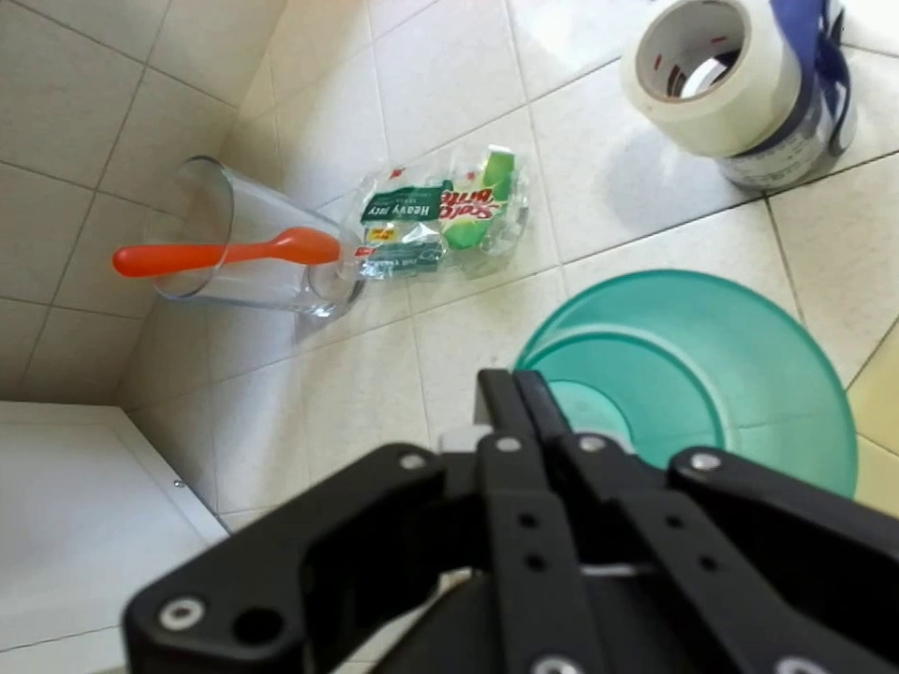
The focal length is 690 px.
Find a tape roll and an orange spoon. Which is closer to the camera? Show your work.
Tape roll: pixel (736, 78), depth ~ 25.7 cm
Orange spoon: pixel (303, 246), depth ~ 44.0 cm
Depths: 25.7 < 44.0
Closer to the camera: tape roll
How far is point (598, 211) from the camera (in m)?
0.393
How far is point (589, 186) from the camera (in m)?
0.398
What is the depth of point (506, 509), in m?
0.100
